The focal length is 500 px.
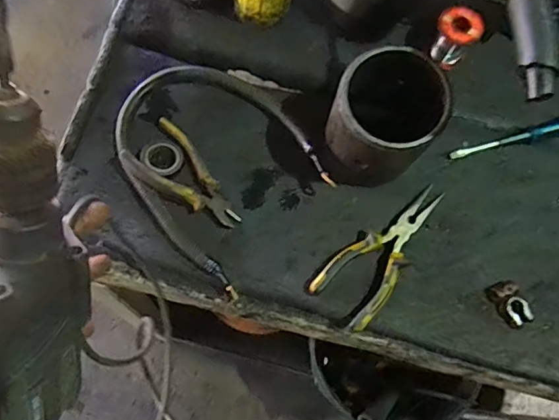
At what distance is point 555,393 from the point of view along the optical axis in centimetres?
57.7

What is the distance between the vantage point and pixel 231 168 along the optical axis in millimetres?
609

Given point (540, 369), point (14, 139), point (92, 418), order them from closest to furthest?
1. point (14, 139)
2. point (540, 369)
3. point (92, 418)

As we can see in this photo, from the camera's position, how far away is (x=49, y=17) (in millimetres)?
1485

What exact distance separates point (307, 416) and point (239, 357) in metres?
0.212

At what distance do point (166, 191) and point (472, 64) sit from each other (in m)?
0.406

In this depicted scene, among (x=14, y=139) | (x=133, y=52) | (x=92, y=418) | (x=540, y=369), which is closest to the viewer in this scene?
(x=14, y=139)

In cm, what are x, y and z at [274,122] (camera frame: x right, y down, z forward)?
(-0.6, -10.6, 61.7)

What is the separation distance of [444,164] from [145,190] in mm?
354

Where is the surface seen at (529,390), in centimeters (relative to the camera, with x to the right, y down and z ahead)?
(28.5, 20.7, 58.3)

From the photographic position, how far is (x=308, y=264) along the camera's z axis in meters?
0.576

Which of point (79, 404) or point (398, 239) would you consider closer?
point (398, 239)

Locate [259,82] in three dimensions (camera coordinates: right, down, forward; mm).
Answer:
(-26, -161, 637)

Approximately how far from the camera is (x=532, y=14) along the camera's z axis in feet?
1.332

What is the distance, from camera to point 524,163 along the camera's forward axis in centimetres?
61.1

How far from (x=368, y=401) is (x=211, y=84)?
701 millimetres

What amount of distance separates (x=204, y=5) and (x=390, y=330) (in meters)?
0.464

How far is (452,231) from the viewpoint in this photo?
593mm

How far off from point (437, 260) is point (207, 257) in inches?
10.45

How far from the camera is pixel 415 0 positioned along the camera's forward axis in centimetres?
63.1

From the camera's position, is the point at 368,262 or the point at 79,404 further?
the point at 79,404

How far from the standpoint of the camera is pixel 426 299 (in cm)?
58.2
